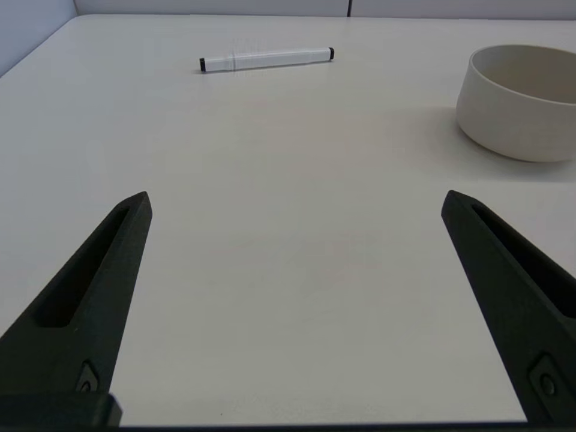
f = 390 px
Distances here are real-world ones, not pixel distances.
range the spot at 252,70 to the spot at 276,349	13.2 inches
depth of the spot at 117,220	4.0 inches
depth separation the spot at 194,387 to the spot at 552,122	4.1 inches
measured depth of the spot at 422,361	7.3 inches
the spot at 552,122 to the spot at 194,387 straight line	11.3 inches
